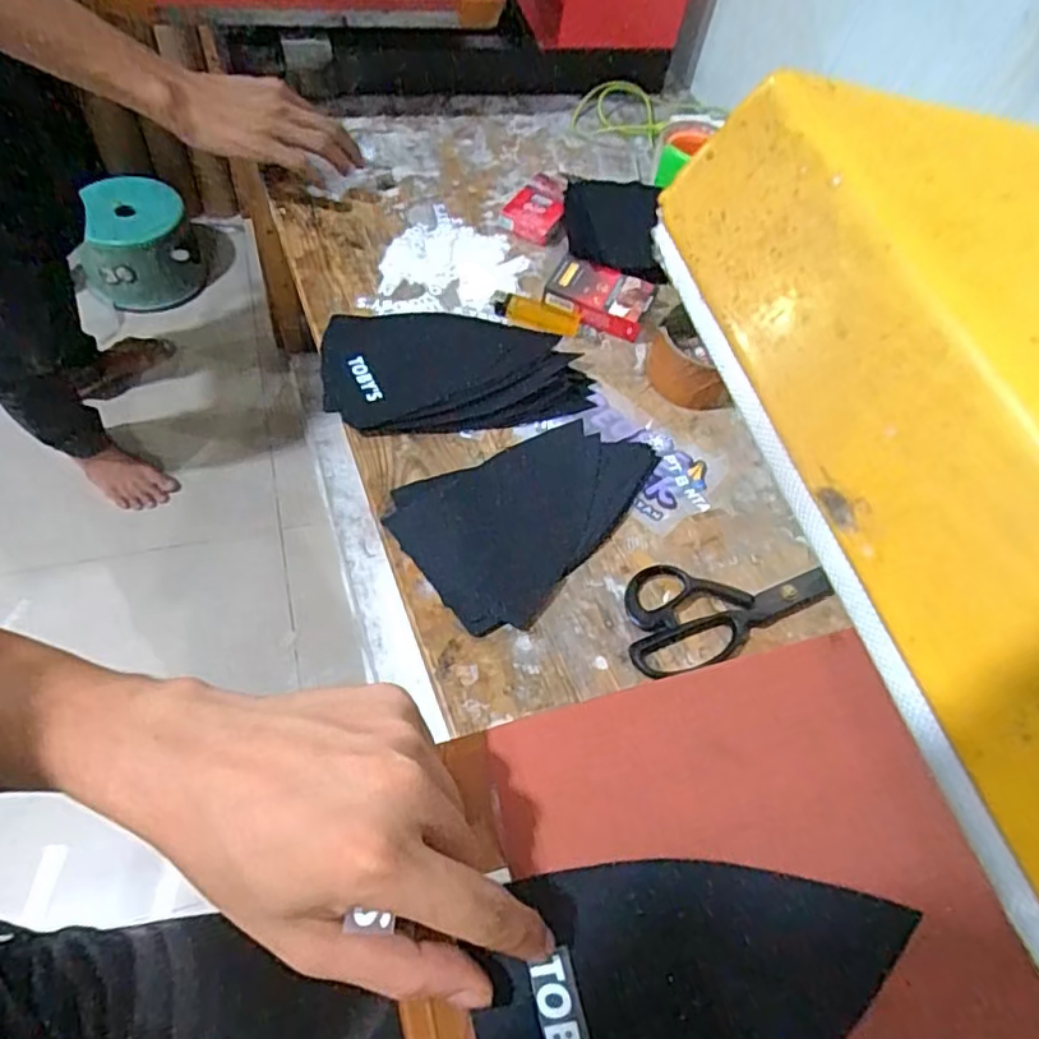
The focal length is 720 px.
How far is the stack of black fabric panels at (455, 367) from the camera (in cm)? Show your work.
Edges: (321, 386), (591, 379)
Physical size ≈ 22.5 cm
Size in pixels = √((591 − 321)² + (386 − 379)²) = 270 px
Distance = focal length × physical size / size in pixels = 720 × 22.5 / 270 = 60.0 cm
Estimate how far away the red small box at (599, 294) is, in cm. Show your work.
Edges: (549, 277), (645, 314)
Physical size ≈ 9.4 cm
Size in pixels = √((645 − 549)² + (314 − 277)²) = 103 px
Distance = focal length × physical size / size in pixels = 720 × 9.4 / 103 = 65.7 cm
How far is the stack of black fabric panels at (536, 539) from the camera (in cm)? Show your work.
Edges: (446, 606), (650, 445)
Physical size ≈ 19.5 cm
Size in pixels = √((650 − 446)² + (606 − 445)²) = 260 px
Distance = focal length × physical size / size in pixels = 720 × 19.5 / 260 = 54.0 cm
